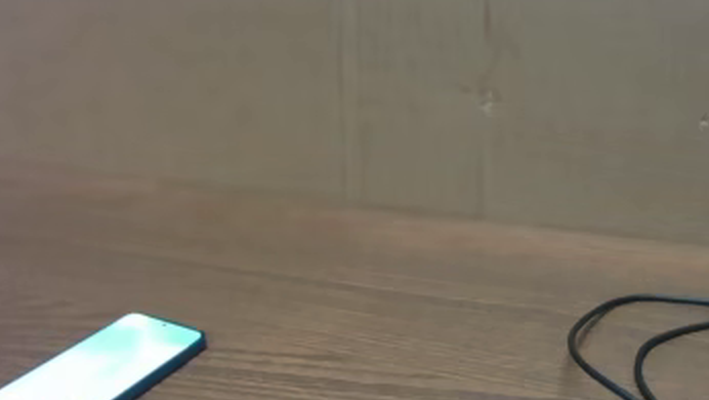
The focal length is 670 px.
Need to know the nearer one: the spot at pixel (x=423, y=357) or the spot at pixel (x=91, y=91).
The closer one is the spot at pixel (x=423, y=357).
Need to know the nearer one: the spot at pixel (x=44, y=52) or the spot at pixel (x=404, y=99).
The closer one is the spot at pixel (x=404, y=99).
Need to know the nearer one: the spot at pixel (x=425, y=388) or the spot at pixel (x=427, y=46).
The closer one is the spot at pixel (x=425, y=388).
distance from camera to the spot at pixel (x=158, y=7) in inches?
It's roughly 29.3 inches from the lens.
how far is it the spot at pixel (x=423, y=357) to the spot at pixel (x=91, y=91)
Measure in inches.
It comes to 22.0 inches.
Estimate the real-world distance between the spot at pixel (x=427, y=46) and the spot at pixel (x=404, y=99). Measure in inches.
Straight line: 2.2 inches.
